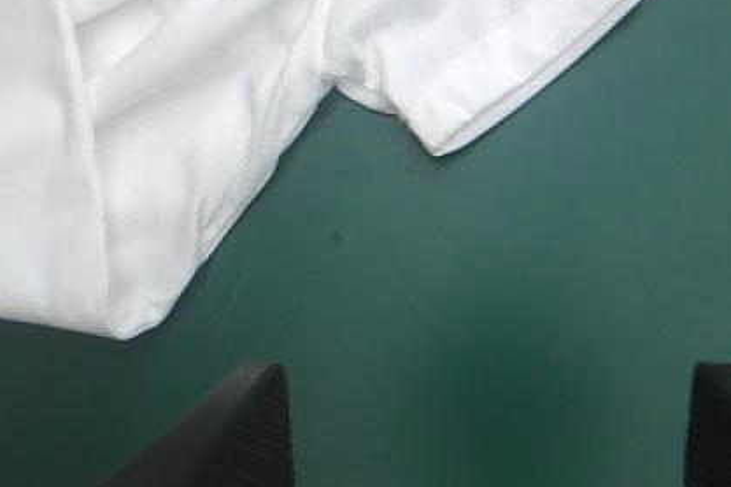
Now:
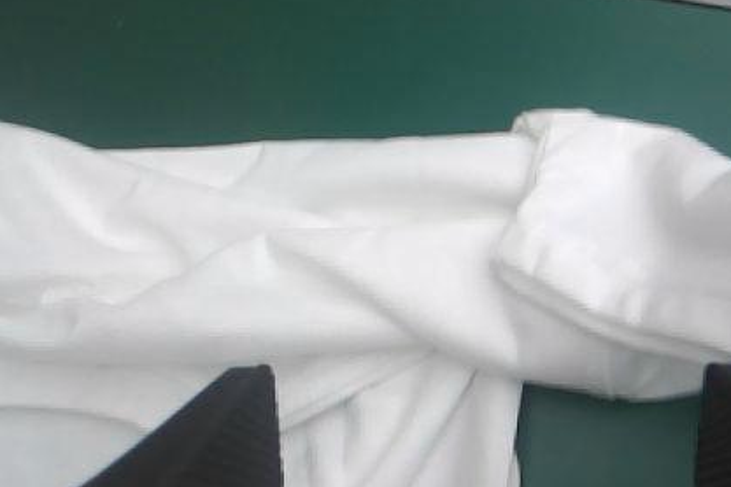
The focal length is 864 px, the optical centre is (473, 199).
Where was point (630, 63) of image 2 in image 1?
out of view
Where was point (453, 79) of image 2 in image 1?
out of view
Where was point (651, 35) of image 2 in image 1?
out of view
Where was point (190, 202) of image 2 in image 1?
out of view
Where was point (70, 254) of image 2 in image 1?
out of view
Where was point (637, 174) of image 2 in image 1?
out of view
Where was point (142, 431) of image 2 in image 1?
out of view
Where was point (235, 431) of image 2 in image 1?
on the gripper
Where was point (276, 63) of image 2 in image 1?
out of view
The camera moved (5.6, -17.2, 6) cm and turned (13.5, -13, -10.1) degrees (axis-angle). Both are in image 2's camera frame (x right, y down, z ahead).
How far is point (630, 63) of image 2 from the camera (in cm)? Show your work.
Same point in image 1: out of view, so can't triangulate
Depth ≈ 36.5 cm
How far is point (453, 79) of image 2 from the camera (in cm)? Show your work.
Same point in image 1: out of view, so can't triangulate
Depth ≈ 38.0 cm
